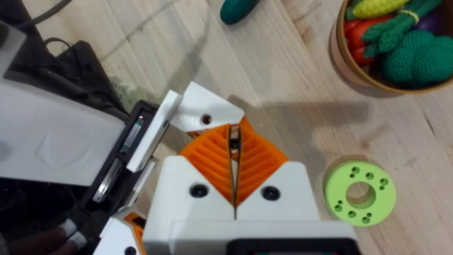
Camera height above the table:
0.381 metres.
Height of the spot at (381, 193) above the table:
0.018 metres.
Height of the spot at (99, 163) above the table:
0.200 metres.
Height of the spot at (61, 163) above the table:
0.225 metres.
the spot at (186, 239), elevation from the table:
0.313 metres.
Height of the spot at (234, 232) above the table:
0.309 metres.
